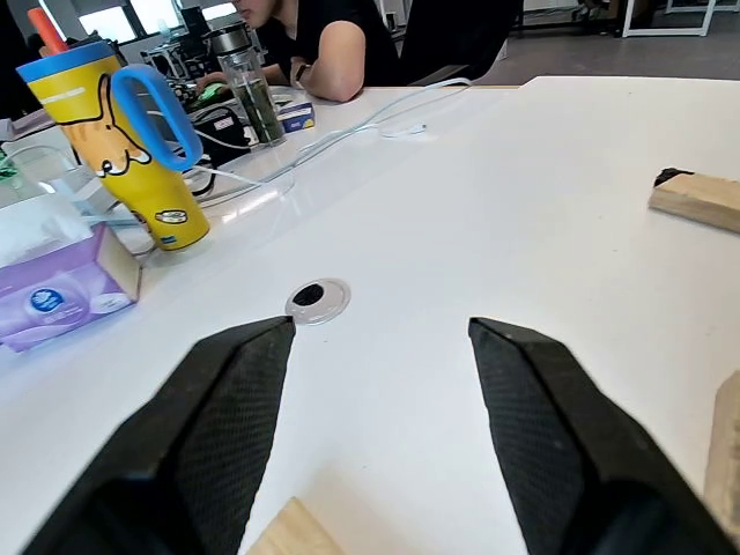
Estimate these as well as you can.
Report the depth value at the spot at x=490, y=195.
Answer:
about 379 mm
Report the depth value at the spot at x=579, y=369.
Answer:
about 66 mm
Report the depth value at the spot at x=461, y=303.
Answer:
about 270 mm
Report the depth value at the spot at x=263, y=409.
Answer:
about 79 mm
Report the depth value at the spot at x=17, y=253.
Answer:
about 334 mm
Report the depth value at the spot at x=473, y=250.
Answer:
about 316 mm
